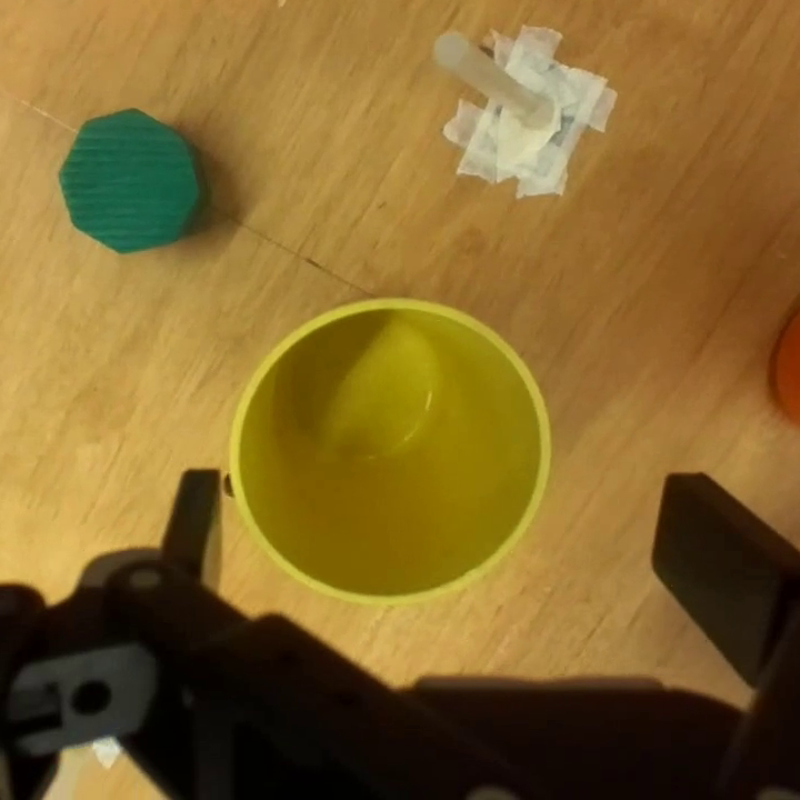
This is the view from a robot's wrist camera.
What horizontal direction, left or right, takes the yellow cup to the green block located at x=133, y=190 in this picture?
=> left
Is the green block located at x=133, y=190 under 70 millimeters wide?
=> Yes
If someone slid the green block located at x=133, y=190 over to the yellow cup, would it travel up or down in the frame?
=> down
